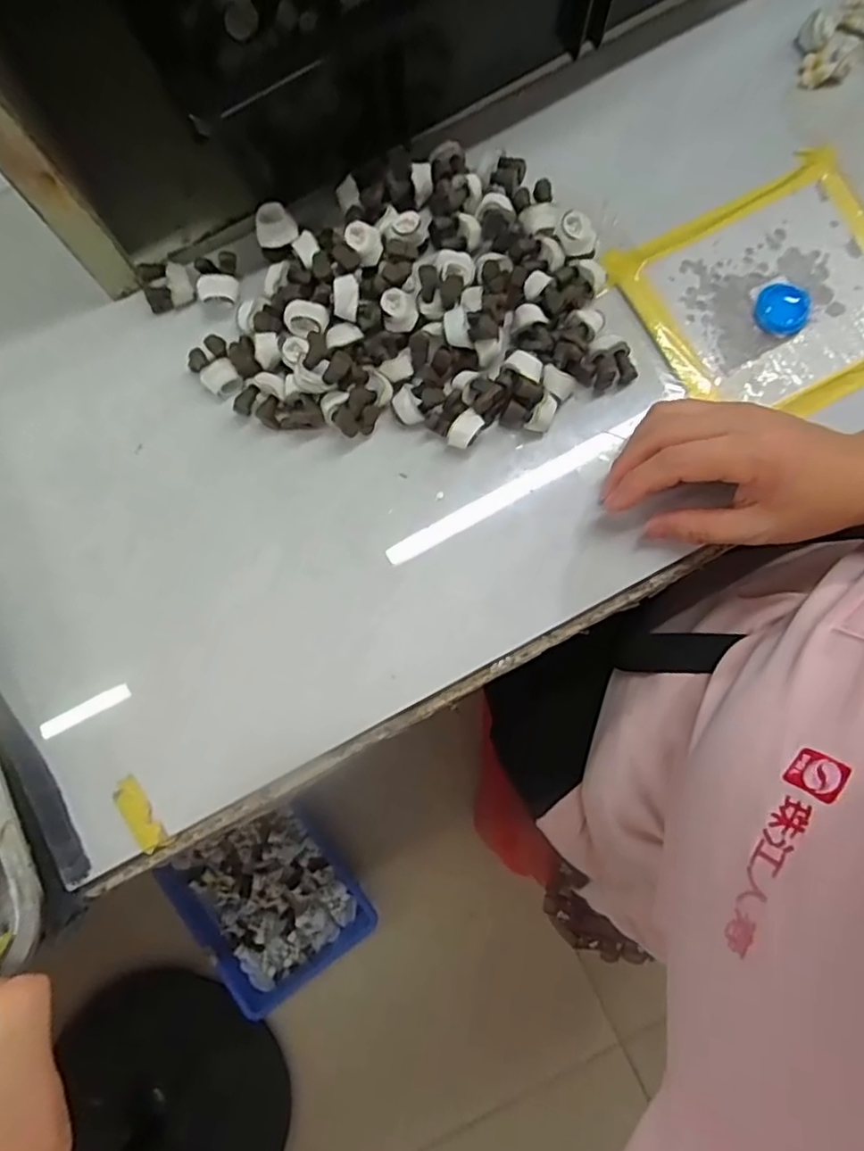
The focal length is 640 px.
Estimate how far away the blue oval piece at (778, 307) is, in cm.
36.5
